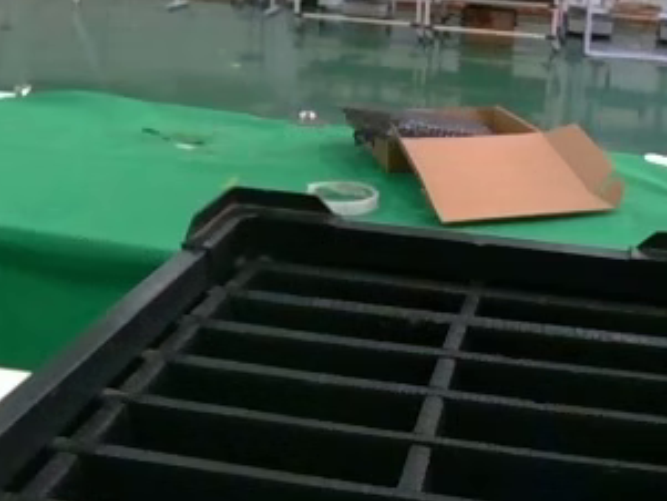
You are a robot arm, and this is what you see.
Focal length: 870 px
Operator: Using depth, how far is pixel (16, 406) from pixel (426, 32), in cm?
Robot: 653.6
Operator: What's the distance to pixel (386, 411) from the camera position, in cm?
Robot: 42.0
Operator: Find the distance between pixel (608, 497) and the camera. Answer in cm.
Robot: 36.2
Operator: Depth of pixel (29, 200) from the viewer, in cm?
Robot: 110.3
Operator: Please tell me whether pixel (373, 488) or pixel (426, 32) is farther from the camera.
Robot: pixel (426, 32)
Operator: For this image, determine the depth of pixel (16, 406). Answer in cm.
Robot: 37.9
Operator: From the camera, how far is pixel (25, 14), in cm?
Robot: 663.9
